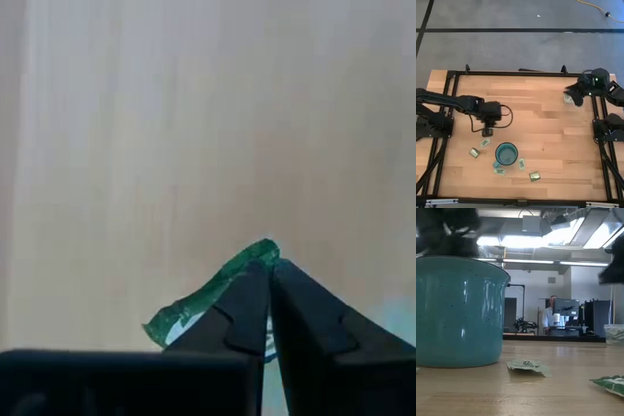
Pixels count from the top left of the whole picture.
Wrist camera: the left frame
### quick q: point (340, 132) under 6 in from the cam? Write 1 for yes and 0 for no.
0

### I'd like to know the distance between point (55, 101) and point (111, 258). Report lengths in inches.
3.4 in

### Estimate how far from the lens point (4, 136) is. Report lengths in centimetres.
19.5 cm

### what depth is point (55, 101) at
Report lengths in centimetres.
19.6 cm

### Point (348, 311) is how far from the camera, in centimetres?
7.2 cm

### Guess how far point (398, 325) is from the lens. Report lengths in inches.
7.5 in

